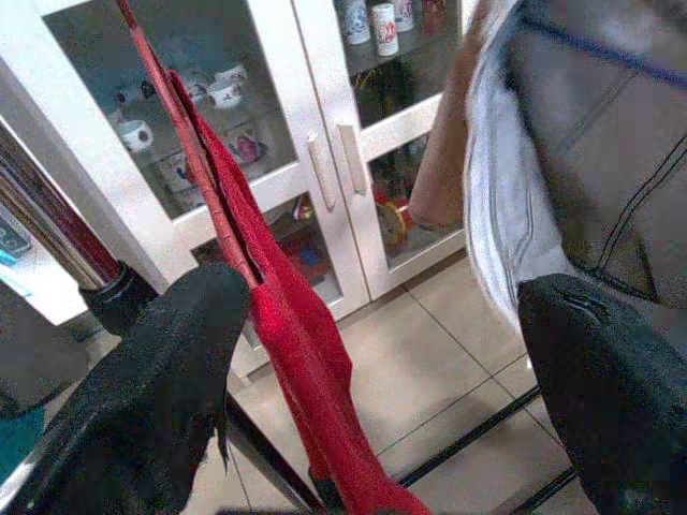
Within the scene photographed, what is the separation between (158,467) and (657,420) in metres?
0.071

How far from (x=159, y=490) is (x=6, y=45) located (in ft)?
1.982

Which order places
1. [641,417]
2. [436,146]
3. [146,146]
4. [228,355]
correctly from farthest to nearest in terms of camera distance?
[146,146] > [436,146] > [228,355] > [641,417]

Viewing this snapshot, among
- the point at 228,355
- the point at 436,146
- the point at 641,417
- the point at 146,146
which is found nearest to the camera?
the point at 641,417

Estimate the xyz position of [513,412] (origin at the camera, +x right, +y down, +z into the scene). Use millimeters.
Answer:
(316, 299, 831)

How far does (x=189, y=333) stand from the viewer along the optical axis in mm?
70

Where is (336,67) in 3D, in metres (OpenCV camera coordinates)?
(-0.020, -0.319, 0.732)

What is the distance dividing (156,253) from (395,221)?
520 millimetres

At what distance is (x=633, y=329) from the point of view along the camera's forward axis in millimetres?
70

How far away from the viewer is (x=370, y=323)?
1034 millimetres

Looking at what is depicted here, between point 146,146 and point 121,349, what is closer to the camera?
point 121,349

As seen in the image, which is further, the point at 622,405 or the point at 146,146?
the point at 146,146

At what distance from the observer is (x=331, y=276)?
39.15 inches

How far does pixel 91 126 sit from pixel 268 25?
0.287m

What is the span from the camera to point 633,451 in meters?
0.064

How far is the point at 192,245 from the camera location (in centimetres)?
75.3

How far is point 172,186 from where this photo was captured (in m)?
0.718

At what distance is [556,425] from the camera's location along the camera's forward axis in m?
0.082

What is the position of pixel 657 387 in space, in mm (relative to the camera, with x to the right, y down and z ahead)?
(44, 19, 61)

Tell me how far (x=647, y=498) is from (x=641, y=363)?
0.061 feet

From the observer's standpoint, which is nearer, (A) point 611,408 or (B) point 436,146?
(A) point 611,408

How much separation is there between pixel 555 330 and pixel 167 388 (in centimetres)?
6.8

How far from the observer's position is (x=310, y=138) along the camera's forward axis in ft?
2.512
